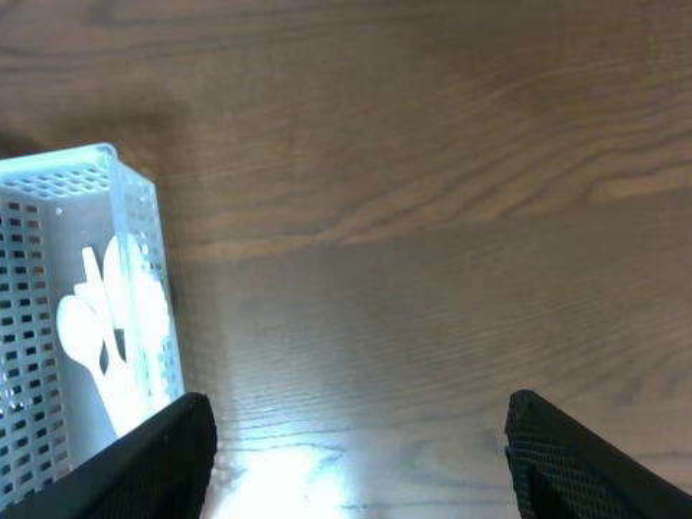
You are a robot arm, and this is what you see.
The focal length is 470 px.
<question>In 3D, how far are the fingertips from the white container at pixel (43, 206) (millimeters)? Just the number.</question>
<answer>426</answer>
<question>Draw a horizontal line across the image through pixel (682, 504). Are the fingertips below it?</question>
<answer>no</answer>
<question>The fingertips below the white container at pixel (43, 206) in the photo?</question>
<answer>yes</answer>
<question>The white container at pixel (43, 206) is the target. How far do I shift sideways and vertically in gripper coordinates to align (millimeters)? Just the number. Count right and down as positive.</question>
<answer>(-275, 59)</answer>
